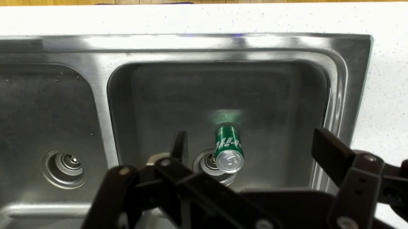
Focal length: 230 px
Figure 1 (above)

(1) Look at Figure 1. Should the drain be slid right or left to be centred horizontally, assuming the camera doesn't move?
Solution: right
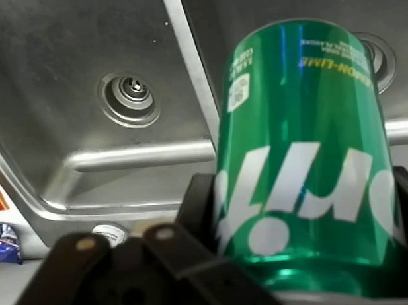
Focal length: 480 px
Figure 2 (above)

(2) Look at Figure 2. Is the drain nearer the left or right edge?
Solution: right
